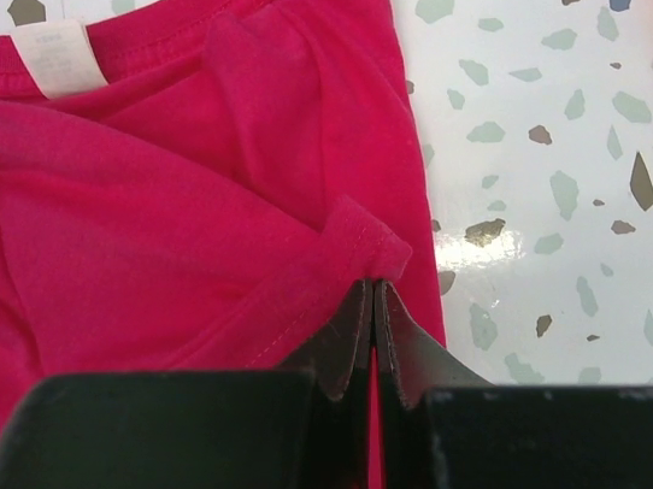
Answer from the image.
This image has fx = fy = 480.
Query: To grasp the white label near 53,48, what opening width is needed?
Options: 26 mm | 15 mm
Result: 26 mm
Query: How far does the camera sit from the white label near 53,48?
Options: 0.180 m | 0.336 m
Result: 0.180 m
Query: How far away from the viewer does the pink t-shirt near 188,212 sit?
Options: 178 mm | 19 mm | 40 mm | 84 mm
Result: 178 mm
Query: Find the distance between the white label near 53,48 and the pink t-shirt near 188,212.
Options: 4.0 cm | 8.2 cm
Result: 8.2 cm
